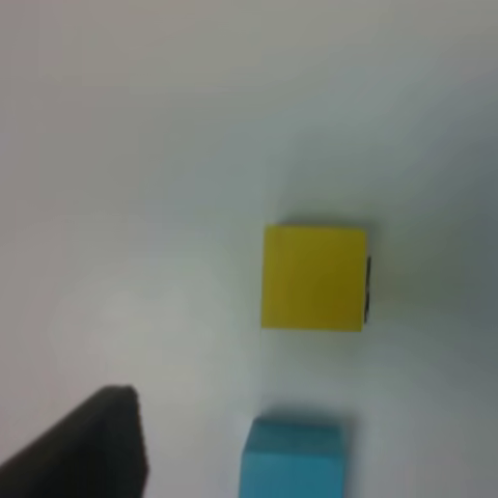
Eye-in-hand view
* **the sky-blue block lateral position vs fingertips (millimeters; use signs: + is right):** -14
* **remaining stroke from the gripper tips to the sky-blue block (millimeters):** 97
